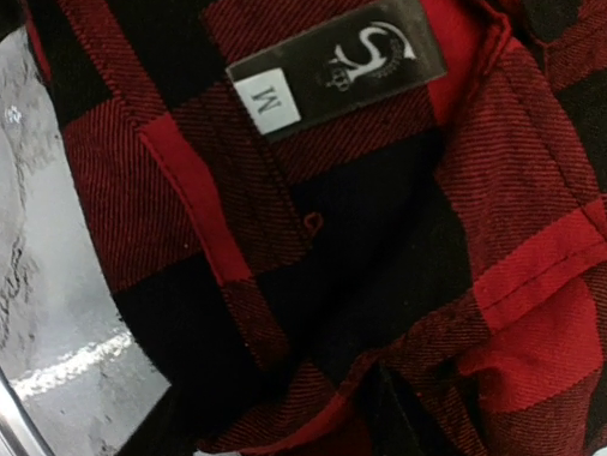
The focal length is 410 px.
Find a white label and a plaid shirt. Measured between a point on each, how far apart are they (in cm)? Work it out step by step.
White label: at (265, 94), depth ≈ 7.3 cm
Plaid shirt: at (455, 237), depth ≈ 7.3 cm
Difference across the image ≈ 4.4 cm
Depth difference = 7.3 - 7.3 = 0.0 cm
Total distance = √(difference across the image² + depth difference²) = √(4.4² + 0.0²) = 4.4 cm
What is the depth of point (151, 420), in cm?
7.0
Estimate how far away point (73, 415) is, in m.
0.120
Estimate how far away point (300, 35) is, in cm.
6.8
